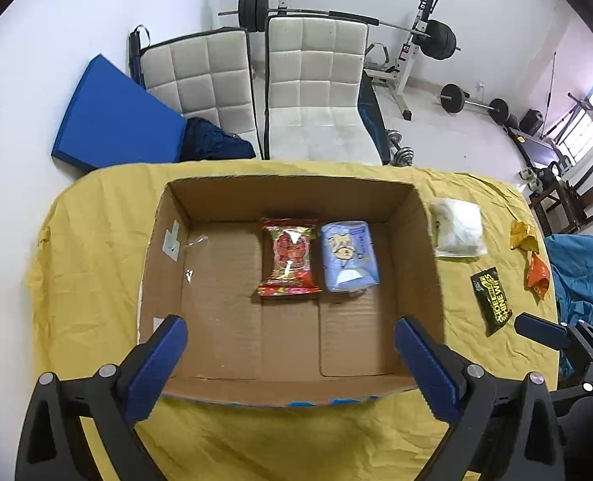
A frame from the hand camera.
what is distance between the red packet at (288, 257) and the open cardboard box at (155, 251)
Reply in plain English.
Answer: Looks like 0.165 m.
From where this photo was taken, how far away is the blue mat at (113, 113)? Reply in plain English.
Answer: 0.435 m from the camera.
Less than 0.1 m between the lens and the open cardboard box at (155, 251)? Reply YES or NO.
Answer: NO.
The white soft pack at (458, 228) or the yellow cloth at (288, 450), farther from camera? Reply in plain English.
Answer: Farther: the white soft pack
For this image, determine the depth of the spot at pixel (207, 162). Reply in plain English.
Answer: It's 0.421 m away.
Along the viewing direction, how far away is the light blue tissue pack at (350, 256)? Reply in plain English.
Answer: About 0.329 m from the camera.
